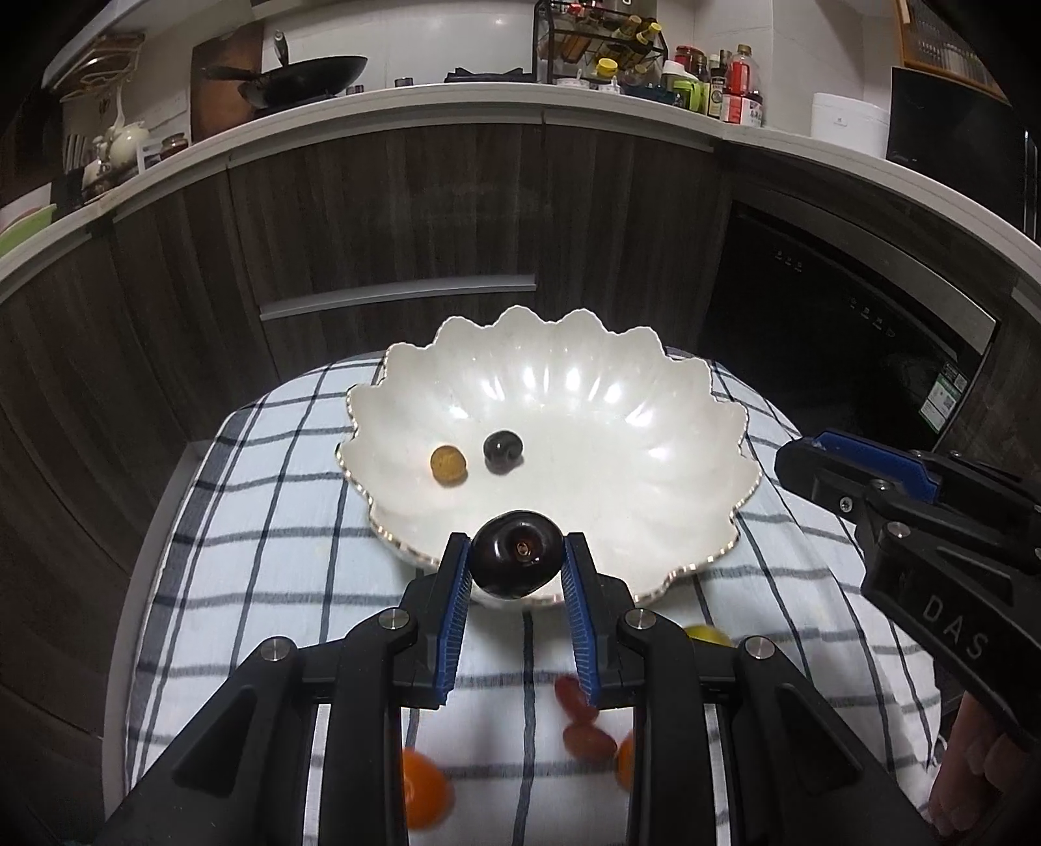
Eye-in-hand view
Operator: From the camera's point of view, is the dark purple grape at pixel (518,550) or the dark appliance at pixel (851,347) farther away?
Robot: dark appliance
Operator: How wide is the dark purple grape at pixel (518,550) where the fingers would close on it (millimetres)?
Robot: 27
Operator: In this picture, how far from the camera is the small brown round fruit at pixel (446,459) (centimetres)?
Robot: 27.3
